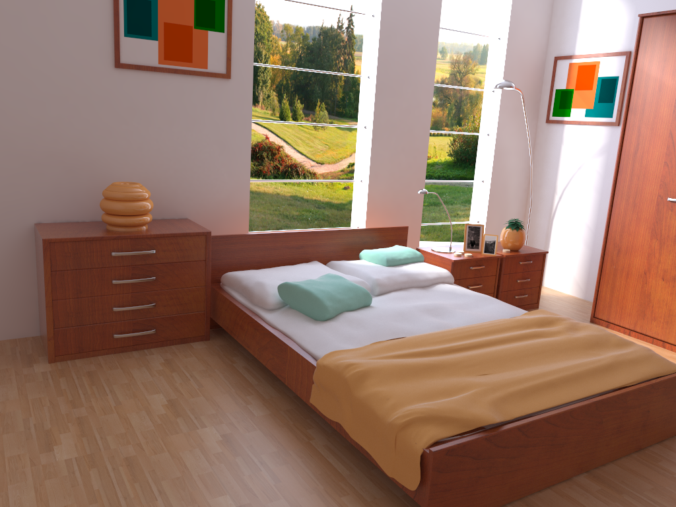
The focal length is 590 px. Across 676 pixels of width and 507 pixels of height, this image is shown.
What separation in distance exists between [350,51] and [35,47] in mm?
3672

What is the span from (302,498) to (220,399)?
0.78 meters

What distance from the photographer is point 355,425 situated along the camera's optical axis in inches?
81.9

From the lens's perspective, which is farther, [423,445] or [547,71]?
[547,71]

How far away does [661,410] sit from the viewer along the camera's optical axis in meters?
2.41

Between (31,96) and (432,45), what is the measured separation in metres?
2.60

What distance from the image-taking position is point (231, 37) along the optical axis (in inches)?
133

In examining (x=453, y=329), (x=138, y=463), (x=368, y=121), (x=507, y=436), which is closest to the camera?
(x=507, y=436)

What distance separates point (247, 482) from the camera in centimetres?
202

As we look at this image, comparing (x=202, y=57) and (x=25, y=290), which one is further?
(x=202, y=57)

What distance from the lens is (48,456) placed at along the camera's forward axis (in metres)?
2.10

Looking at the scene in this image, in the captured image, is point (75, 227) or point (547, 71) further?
point (547, 71)

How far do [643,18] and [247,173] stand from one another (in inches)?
103

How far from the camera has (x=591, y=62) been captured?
439 cm

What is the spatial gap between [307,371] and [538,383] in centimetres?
89

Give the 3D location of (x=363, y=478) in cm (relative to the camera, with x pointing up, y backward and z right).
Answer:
(-80, -208, 9)

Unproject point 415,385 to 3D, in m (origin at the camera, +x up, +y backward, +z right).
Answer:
(-0.48, -2.12, 0.28)

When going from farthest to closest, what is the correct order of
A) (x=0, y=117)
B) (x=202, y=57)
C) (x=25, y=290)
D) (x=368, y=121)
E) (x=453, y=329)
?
(x=368, y=121) → (x=202, y=57) → (x=25, y=290) → (x=0, y=117) → (x=453, y=329)

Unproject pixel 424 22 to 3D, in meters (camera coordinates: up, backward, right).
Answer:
(1.60, -4.05, 0.60)

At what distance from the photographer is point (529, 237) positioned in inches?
197

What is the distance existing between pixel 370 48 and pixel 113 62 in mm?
1708

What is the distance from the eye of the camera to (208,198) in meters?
3.52

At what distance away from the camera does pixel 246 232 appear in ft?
12.1
